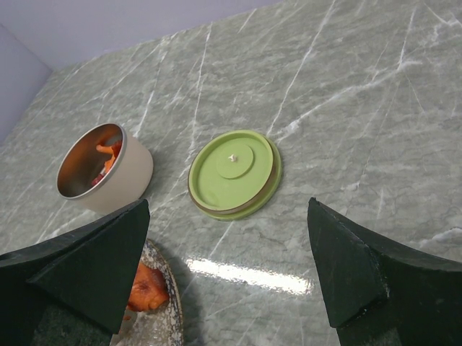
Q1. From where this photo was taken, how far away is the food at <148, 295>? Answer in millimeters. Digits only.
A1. 271

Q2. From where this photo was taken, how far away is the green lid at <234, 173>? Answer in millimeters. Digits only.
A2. 319

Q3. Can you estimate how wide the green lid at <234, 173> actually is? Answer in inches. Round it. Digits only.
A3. 4

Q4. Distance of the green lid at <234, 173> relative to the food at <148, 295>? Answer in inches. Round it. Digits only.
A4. 6

